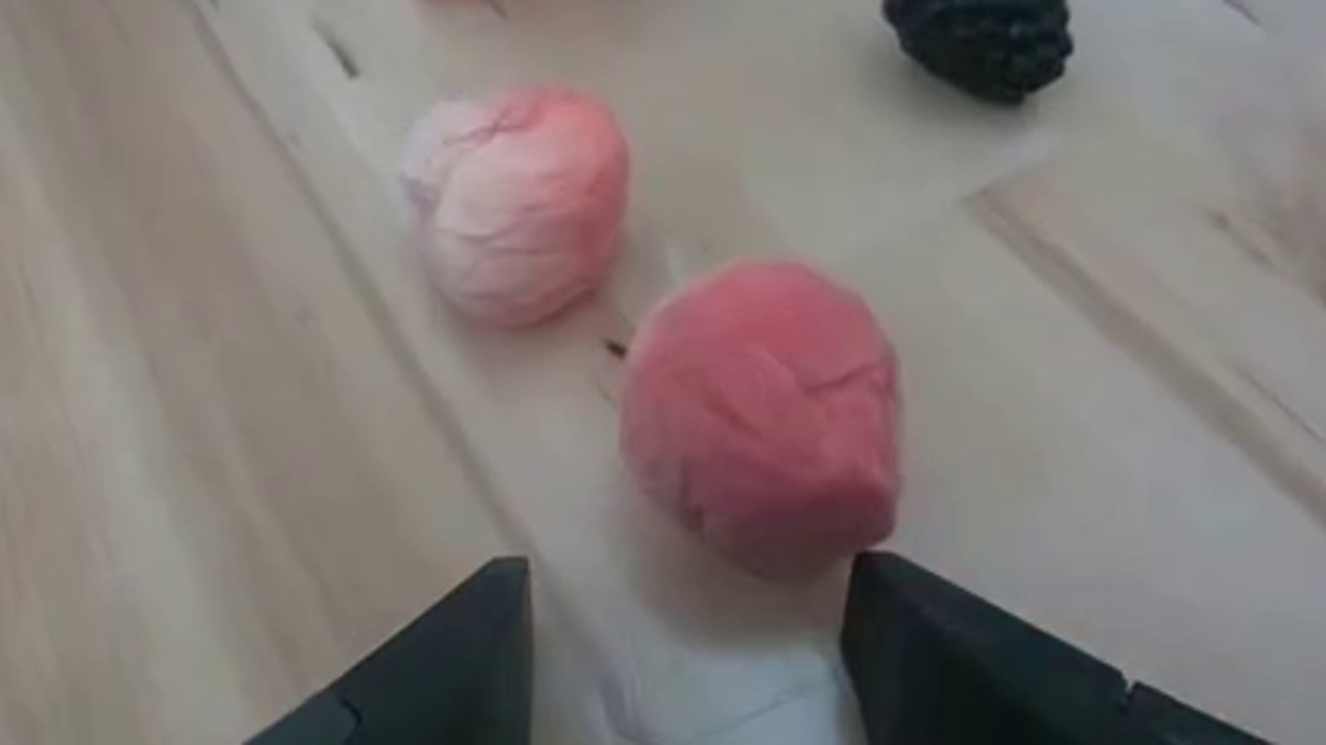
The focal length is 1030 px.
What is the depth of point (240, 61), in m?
0.164
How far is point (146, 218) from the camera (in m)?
0.147
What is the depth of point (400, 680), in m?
0.075
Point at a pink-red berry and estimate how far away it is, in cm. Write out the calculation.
Location: (761, 416)
Edge pixels: (754, 261), (763, 573)
Span in the image = sqrt((763 - 754)^2 + (573 - 261)^2) = 312 px
Real span ≈ 3.2 cm
Distance = focal length * real span / span in the image = 1030 * 3.2 / 312 = 10.6 cm
